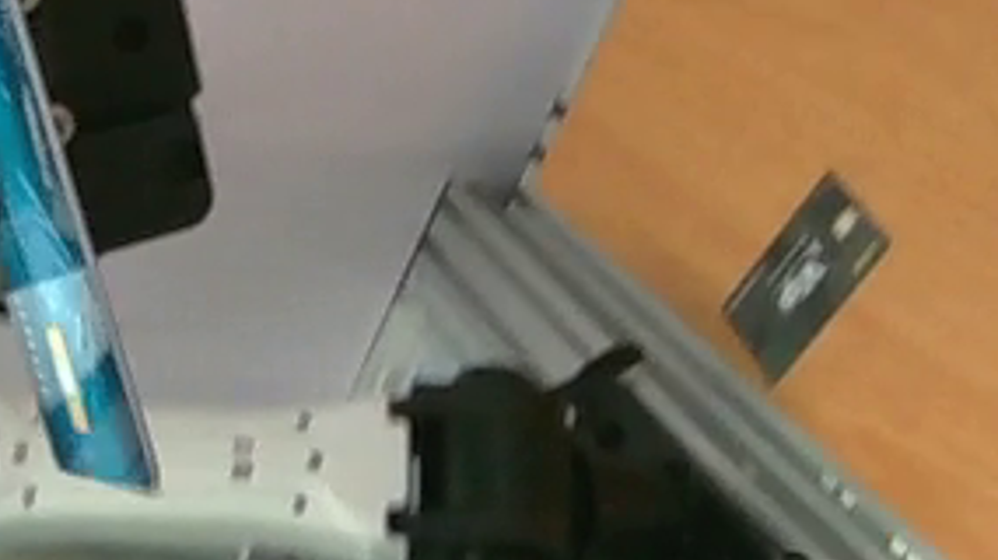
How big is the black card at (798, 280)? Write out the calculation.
True span ~ 8.1 cm
Endpoints: (747, 343), (861, 206)
Span in pixels = sqrt((861 - 747)**2 + (343 - 206)**2) = 178 px
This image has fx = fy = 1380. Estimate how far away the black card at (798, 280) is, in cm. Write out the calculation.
Depth = focal length * true span / span in pixels = 1380 * 8.1 / 178 = 62.8 cm
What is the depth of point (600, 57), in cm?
79.2
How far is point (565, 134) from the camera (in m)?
0.804
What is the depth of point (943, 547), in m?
0.506
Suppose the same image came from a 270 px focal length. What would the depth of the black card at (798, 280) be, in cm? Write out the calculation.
Depth = focal length * true span / span in pixels = 270 * 8.1 / 178 = 12.3 cm
